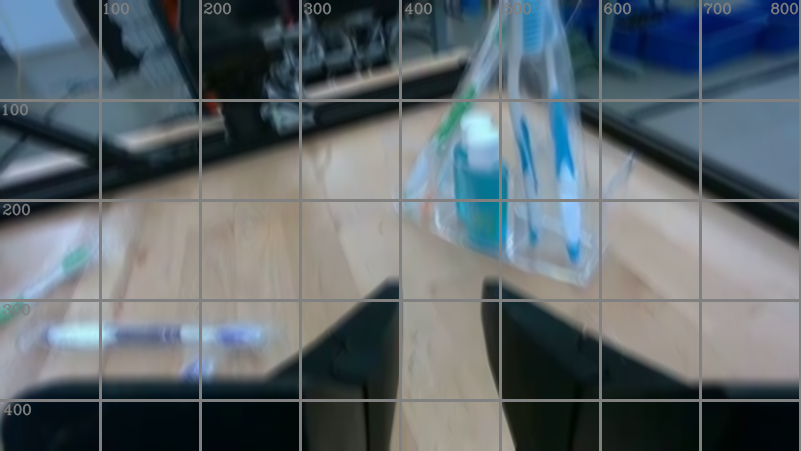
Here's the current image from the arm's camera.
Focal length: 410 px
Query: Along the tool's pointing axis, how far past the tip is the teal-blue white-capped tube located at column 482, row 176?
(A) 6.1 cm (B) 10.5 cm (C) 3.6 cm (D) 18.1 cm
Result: D
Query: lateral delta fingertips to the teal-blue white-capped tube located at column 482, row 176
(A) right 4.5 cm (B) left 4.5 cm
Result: A
